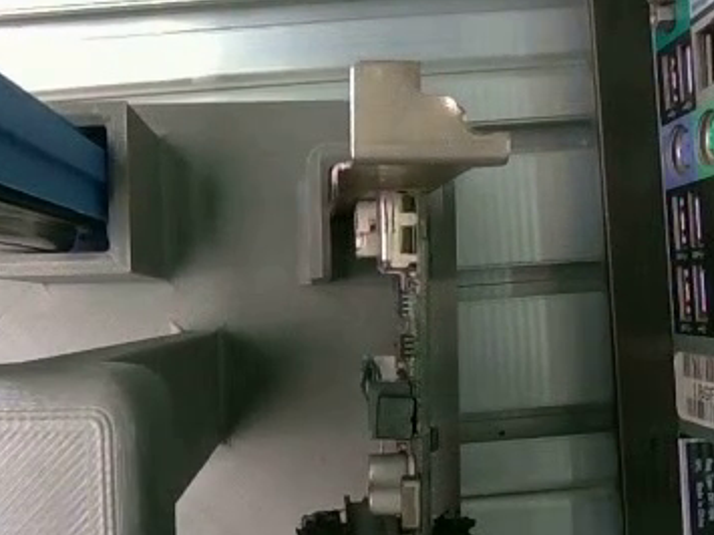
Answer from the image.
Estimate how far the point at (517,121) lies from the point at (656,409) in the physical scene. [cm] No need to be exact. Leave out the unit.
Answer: 8
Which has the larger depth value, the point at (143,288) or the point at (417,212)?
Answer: point at (143,288)
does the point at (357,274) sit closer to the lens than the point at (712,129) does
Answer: no
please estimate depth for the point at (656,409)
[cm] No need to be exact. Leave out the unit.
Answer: 20
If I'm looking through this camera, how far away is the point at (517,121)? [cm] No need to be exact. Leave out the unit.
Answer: 22
